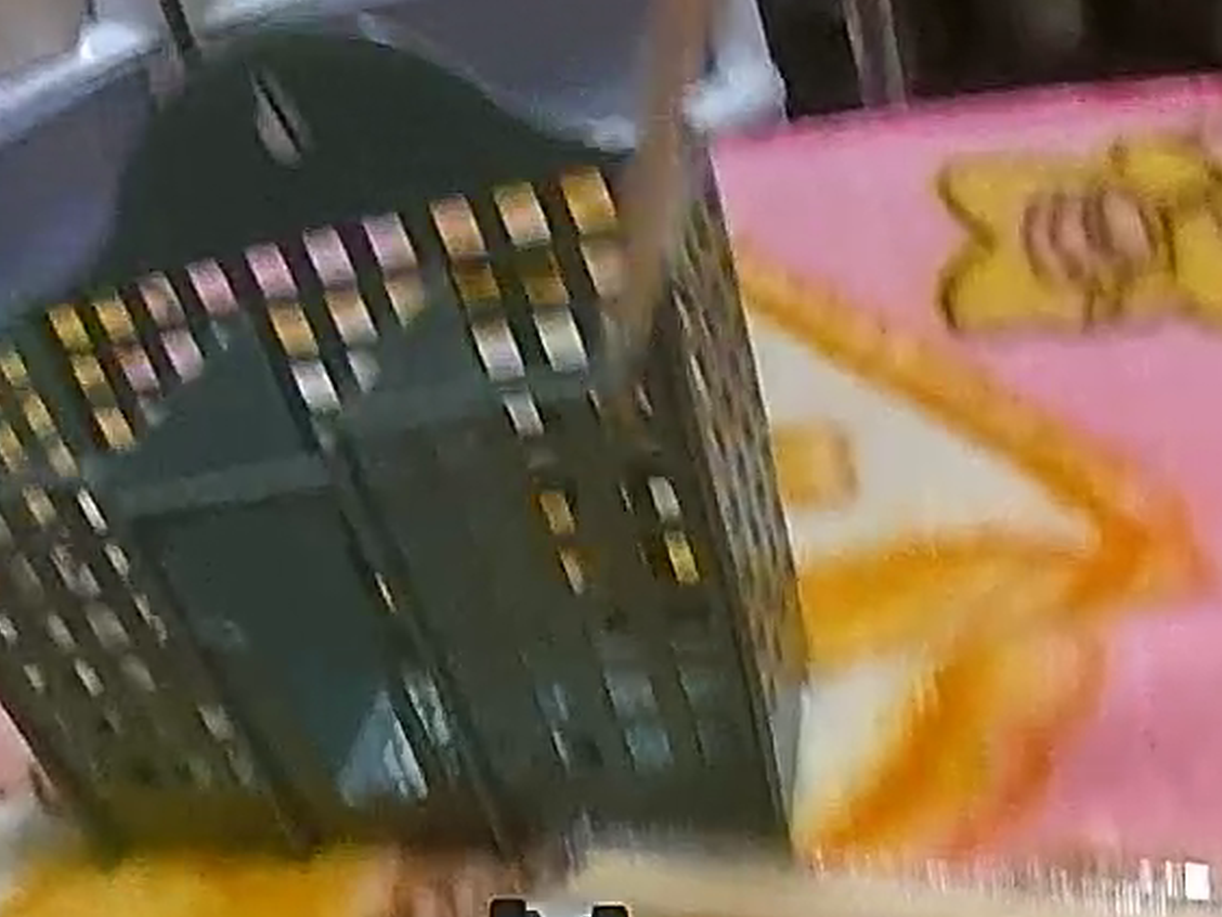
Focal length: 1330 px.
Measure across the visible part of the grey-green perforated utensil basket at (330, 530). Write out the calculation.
Real span ≈ 17.0 cm
Edge pixels: (334, 837), (346, 39)
Span in the image = √((346 - 334)² + (837 - 39)²) = 798 px
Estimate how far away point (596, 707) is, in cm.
25.1
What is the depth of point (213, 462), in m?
0.265
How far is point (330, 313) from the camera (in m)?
0.286
